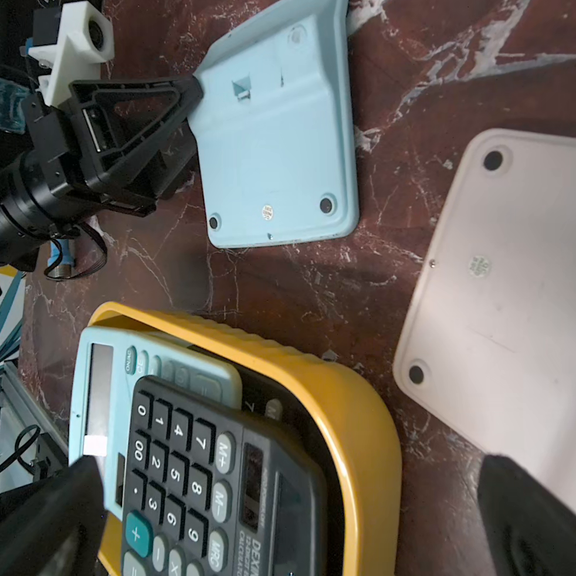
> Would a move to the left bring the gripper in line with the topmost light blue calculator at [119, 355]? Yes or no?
yes
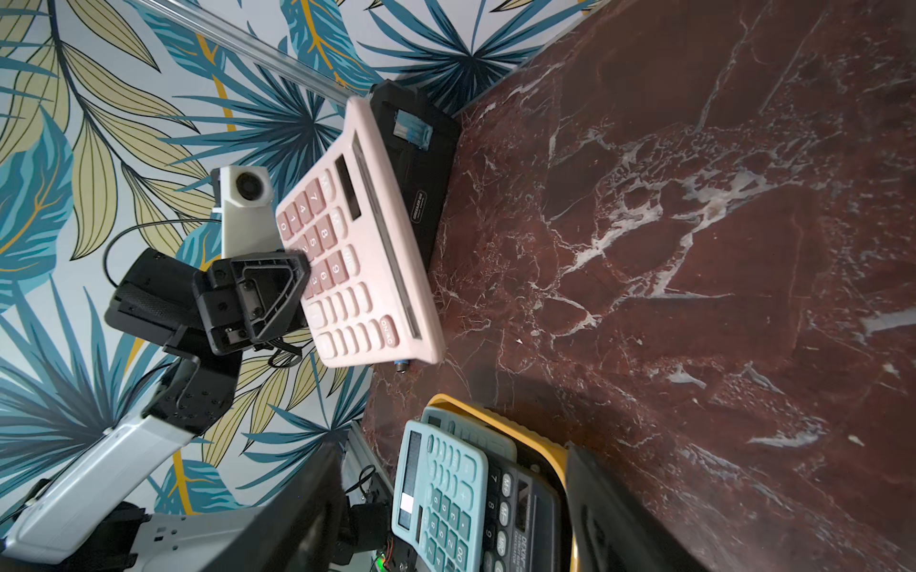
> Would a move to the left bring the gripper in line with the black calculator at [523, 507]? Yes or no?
no
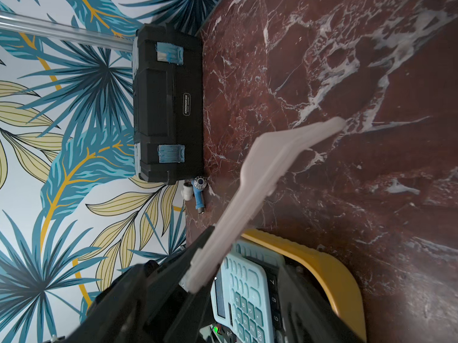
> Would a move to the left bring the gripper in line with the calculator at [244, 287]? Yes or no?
no
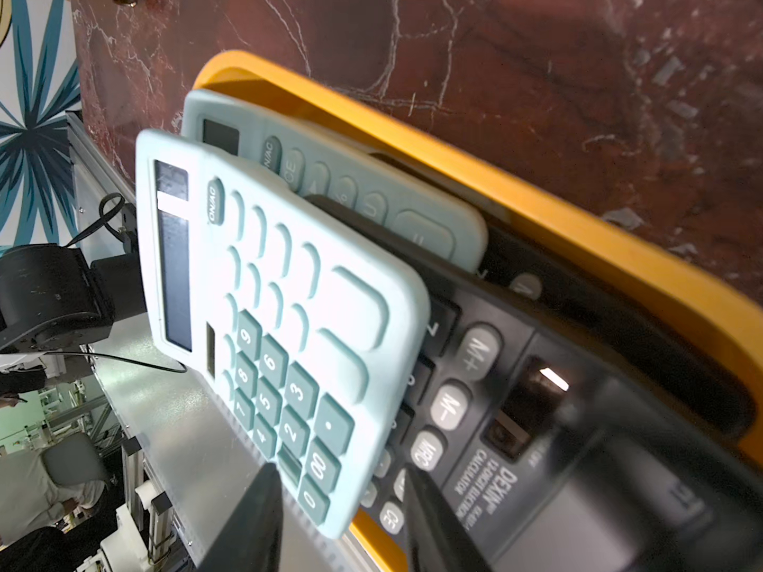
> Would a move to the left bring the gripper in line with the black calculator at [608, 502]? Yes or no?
no
